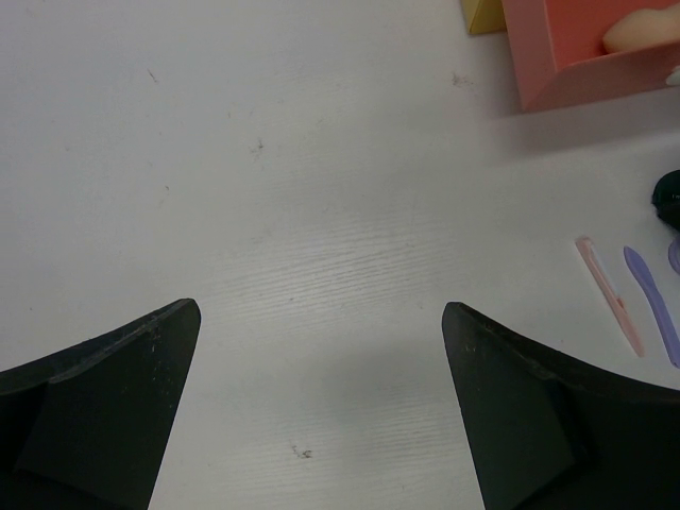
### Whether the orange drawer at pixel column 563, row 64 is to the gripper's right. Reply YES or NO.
YES.

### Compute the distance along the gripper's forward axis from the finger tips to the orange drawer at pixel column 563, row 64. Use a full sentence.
Looking down the gripper's axis, the fingertips are behind the orange drawer at pixel column 563, row 64 by 15.9 centimetres.

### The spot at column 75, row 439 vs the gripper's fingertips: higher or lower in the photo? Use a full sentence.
In the photo, the spot at column 75, row 439 appears lower than the gripper's fingertips.

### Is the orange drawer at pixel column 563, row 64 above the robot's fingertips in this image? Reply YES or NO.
YES.

